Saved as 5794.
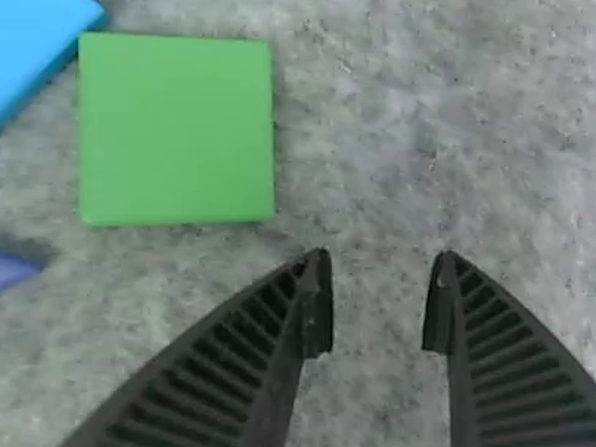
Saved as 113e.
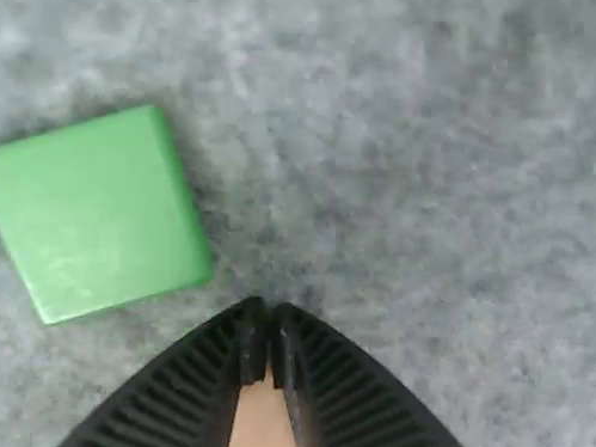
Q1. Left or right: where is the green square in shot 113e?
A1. Left.

